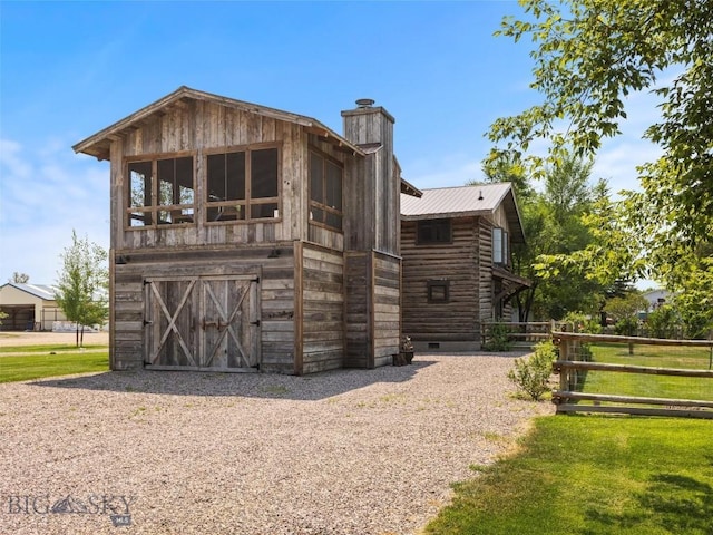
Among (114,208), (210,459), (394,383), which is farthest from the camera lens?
(114,208)

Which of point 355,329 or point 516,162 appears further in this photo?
point 355,329

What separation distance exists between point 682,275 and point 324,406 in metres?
6.04

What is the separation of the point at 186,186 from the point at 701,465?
621 inches

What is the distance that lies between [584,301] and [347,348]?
28092mm

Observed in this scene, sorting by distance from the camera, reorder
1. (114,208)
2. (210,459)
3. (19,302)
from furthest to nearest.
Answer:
(19,302)
(114,208)
(210,459)

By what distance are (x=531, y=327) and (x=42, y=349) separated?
74.5 ft

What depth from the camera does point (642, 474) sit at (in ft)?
22.2

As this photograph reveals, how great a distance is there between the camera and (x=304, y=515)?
213 inches

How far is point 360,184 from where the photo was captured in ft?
64.0

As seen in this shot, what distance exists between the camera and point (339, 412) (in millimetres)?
10711

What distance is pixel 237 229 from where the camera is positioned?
16.8 metres

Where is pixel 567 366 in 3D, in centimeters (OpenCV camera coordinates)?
(330, 154, 1031)

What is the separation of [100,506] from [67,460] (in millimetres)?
2051

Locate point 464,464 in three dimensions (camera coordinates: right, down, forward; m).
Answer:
(1.18, 2.15, 7.21)

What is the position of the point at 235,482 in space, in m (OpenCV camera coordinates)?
(-1.17, 2.08, 6.40)

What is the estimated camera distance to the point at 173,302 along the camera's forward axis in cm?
1733

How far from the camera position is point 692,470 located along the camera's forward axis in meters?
6.95

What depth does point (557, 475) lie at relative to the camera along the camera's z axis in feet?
22.0

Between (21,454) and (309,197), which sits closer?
(21,454)

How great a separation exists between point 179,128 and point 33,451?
1141 centimetres

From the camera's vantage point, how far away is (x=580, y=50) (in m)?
6.77

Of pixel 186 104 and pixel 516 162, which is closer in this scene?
pixel 516 162
